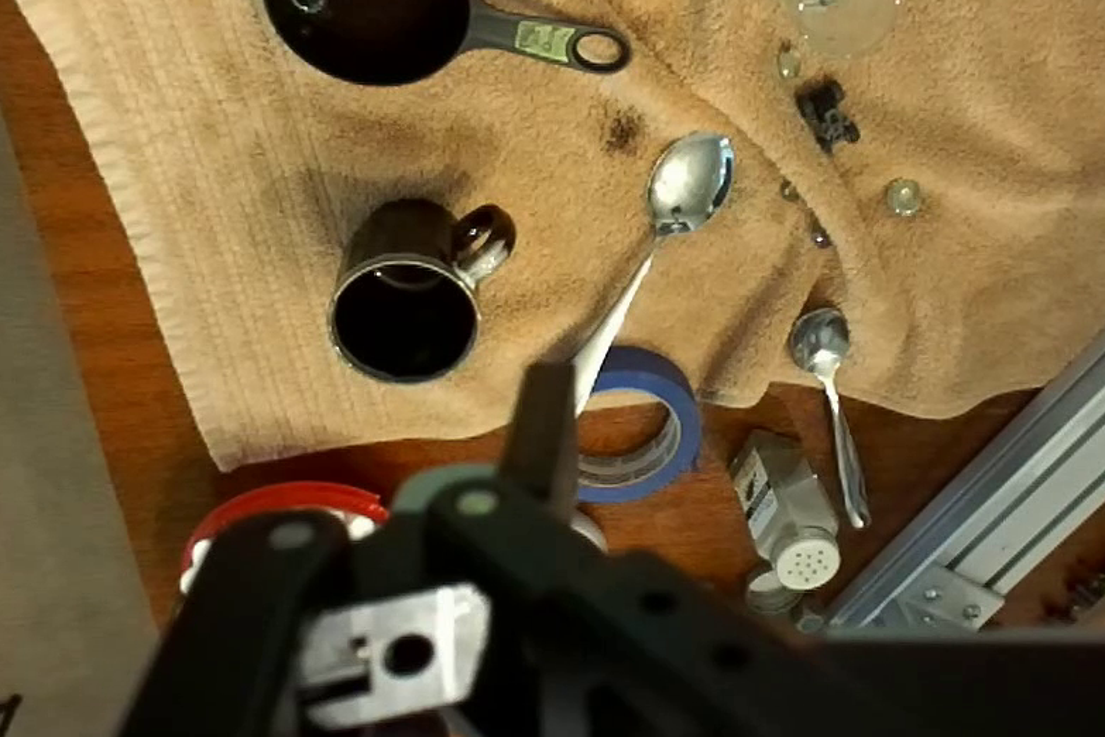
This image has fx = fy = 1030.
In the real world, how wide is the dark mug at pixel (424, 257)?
about 68 mm
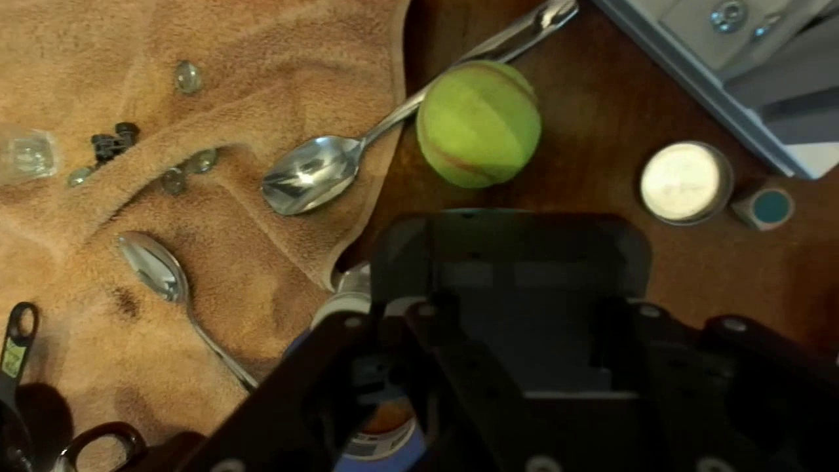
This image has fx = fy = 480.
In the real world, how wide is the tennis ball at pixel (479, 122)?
about 57 mm
